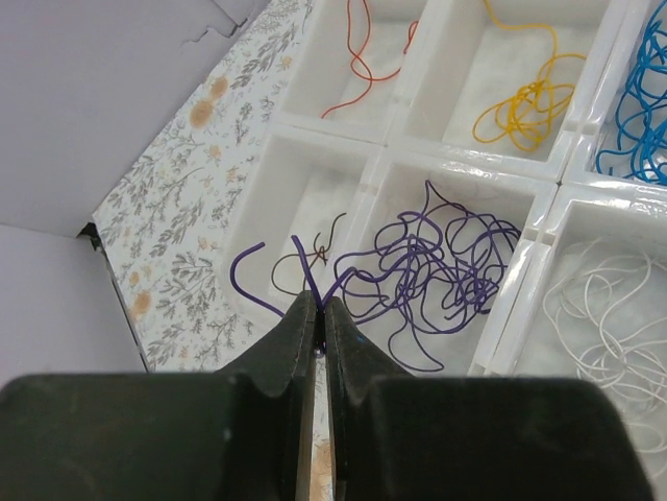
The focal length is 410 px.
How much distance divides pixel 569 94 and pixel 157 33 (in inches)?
17.55

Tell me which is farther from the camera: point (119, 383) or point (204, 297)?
point (204, 297)

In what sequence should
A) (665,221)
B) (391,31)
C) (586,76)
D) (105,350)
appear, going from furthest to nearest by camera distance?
(105,350), (391,31), (586,76), (665,221)

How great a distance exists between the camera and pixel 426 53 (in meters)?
0.303

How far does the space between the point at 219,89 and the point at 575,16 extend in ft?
1.295

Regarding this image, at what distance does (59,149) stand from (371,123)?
1.332 ft

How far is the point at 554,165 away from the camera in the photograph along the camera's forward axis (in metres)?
0.248

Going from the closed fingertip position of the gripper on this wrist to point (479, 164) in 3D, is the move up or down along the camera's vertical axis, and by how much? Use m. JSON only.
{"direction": "up", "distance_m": 0.077}

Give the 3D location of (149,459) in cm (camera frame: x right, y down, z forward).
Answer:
(-1.3, 1.5, 3.0)

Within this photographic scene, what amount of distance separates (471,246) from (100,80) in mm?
465

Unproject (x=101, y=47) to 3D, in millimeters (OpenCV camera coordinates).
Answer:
(-255, -236, 461)

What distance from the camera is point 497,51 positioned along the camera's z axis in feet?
1.167

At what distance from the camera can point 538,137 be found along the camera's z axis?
326 millimetres

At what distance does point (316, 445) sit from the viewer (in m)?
0.374

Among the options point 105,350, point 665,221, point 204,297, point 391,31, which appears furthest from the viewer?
point 105,350

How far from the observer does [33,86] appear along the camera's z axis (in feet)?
1.492

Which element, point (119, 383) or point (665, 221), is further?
point (665, 221)

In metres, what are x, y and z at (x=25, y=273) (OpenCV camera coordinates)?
(-0.388, 0.025, 0.523)

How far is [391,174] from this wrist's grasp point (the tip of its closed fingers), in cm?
17.8

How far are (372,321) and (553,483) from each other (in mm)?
341

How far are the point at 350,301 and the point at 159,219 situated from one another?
0.331 meters

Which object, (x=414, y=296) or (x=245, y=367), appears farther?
(x=414, y=296)

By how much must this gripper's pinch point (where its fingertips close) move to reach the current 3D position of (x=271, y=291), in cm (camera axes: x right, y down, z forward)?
(-5.3, 2.0, 26.9)

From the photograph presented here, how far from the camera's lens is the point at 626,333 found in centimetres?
27.9

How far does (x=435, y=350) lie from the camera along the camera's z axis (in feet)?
1.106

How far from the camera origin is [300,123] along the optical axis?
34.9cm

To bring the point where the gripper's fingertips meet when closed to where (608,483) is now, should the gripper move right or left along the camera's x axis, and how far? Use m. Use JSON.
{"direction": "right", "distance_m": 0.022}
